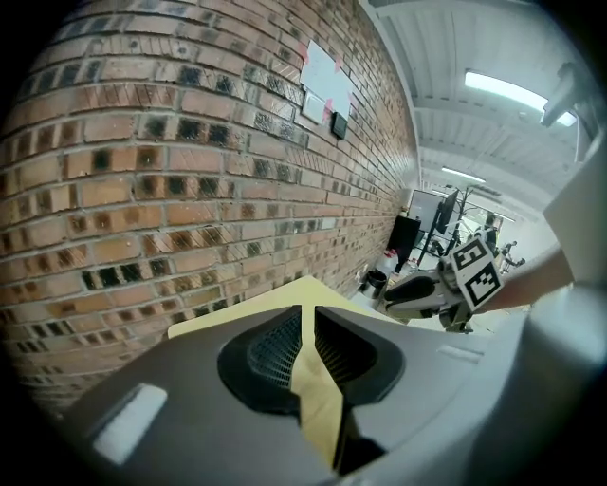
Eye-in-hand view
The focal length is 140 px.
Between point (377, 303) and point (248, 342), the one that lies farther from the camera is point (377, 303).
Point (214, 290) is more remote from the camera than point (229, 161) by 8.5cm.
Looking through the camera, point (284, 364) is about 8.0cm away.
